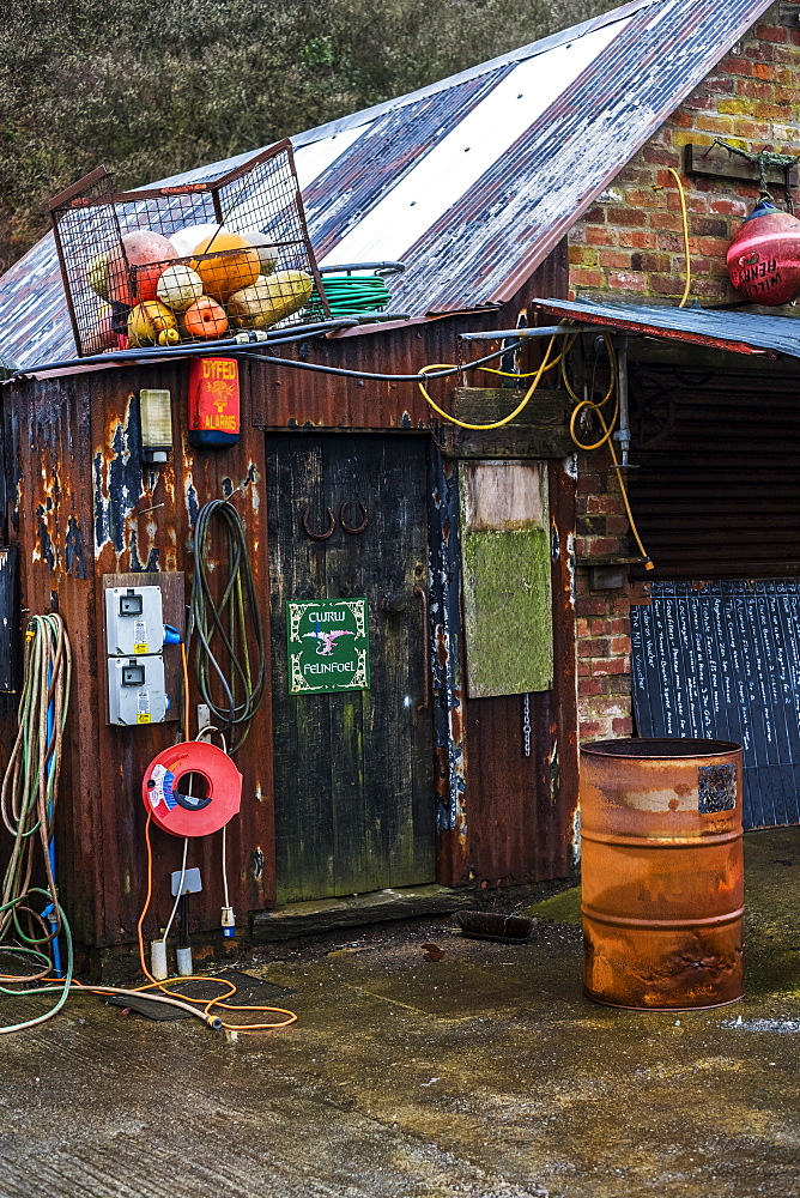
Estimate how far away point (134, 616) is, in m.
6.734
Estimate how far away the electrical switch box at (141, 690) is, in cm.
673.8
